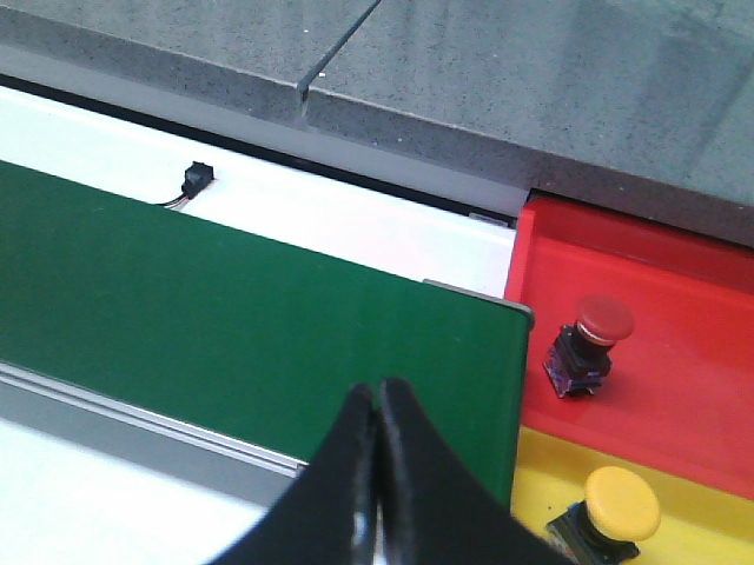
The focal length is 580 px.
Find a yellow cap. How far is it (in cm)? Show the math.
Location: (621, 503)
Edge pixels: (586, 503), (657, 503)
Size in the image = 657 - 586 = 71 px
Actual size: about 3.7 cm
Distance from the camera = focal length * actual size / size in the image = 580 * 3.7 / 71 = 30.2 cm
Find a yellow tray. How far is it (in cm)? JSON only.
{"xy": [708, 523], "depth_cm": 36.8}
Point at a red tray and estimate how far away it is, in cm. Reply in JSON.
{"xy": [672, 411], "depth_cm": 43.1}
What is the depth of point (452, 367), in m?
0.35
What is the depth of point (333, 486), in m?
0.08
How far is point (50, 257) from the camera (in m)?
0.38
